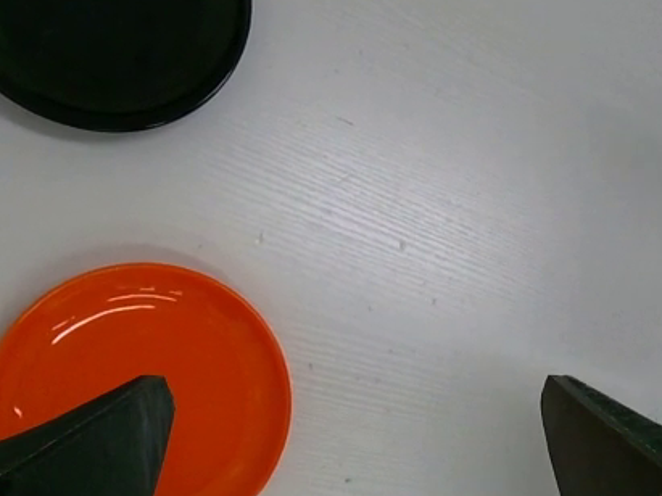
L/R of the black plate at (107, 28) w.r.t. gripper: left
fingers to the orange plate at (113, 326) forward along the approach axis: 12 centimetres
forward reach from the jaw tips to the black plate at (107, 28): 24 centimetres
